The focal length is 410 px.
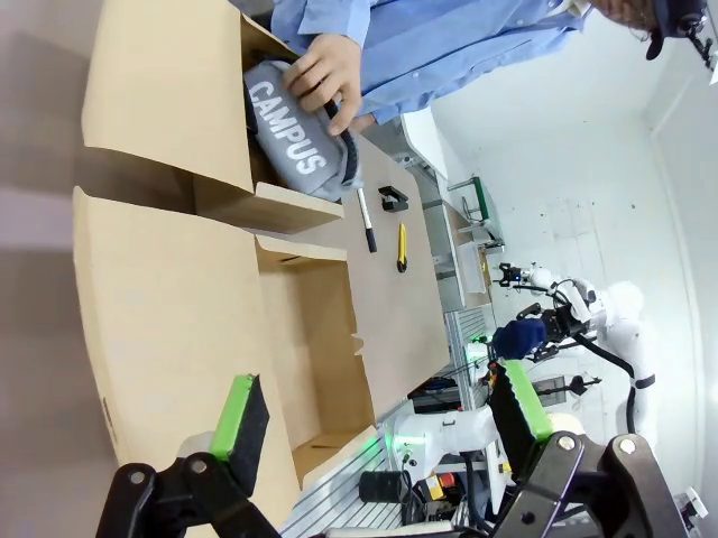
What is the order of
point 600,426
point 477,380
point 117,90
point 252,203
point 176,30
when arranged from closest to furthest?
point 117,90
point 176,30
point 252,203
point 477,380
point 600,426

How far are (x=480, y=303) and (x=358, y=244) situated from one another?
5.472 feet

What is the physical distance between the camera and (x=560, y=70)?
8.080 ft

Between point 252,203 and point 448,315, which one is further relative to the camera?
point 448,315

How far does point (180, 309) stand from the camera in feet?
0.798

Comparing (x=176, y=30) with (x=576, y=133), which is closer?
(x=176, y=30)

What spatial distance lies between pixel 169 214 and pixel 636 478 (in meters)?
0.272

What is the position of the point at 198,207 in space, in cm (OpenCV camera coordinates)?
(-17.1, -7.1, 40.6)

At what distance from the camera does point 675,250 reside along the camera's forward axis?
8.937 feet

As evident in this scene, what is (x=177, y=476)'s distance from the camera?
8.8cm

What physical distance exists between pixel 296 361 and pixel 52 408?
13.06 inches

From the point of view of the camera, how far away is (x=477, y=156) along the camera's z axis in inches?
141.11

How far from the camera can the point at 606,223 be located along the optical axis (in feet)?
9.940

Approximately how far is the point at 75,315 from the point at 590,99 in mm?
3614

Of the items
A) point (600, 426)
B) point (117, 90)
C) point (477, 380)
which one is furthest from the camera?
point (600, 426)

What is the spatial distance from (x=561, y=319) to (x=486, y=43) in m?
0.605

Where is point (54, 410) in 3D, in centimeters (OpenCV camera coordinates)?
(-22.6, 10.1, 22.9)

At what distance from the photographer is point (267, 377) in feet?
1.106

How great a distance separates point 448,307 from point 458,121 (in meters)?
1.792

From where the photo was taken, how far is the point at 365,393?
52.1cm

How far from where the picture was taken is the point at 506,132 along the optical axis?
328.0 centimetres

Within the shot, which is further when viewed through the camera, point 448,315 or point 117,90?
point 448,315

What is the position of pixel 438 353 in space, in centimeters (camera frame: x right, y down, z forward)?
(21.8, 21.6, 109.1)
